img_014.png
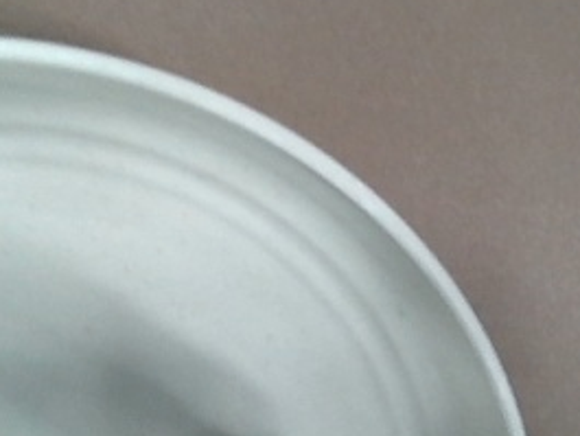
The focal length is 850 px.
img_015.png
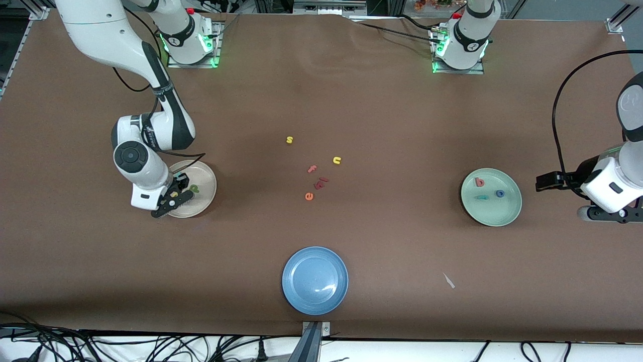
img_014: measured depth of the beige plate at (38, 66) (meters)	0.135
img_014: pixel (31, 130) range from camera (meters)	0.145
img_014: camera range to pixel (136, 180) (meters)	0.151
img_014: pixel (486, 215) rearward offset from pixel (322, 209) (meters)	0.023
